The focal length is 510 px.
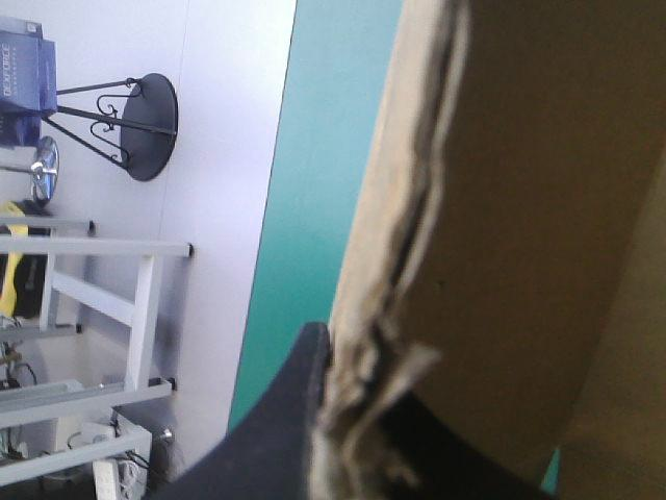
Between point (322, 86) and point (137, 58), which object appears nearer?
point (322, 86)

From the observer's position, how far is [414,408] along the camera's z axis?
3.14 inches

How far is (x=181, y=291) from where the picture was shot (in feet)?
8.014

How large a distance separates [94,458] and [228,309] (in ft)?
2.618

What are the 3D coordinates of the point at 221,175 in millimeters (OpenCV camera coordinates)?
(-483, -220, 2310)

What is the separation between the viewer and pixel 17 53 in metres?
2.245

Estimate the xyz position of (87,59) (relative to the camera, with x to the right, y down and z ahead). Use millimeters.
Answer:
(-1565, -1070, 3377)

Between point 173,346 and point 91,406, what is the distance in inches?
16.50

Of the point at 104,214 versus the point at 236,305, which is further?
the point at 104,214

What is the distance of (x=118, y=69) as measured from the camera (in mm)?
3078

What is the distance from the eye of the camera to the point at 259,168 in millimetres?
2135

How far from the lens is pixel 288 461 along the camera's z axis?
0.066 meters

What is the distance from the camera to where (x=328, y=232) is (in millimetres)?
455

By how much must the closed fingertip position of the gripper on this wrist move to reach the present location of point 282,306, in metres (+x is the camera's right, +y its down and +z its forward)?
(-0.046, 0.047, 0.372)

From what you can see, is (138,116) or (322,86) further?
(138,116)

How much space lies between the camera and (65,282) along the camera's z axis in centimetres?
312.8

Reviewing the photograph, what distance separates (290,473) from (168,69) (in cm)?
288.5

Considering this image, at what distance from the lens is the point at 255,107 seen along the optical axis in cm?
218.5

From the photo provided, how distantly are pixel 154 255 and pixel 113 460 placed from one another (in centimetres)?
88.9

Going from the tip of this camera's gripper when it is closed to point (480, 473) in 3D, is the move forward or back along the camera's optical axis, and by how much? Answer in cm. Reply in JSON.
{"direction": "back", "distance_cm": 5.8}

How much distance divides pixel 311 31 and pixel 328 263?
0.719 feet

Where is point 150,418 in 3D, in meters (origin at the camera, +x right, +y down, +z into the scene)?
(-0.868, 0.944, 2.525)

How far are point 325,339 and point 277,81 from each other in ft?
6.879

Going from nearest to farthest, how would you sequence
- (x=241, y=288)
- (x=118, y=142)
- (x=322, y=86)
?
(x=322, y=86) → (x=241, y=288) → (x=118, y=142)

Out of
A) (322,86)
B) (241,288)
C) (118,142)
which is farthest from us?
(118,142)

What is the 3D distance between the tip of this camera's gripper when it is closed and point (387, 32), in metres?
0.361

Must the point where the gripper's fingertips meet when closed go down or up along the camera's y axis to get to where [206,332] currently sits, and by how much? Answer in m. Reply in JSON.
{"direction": "down", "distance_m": 0.448}
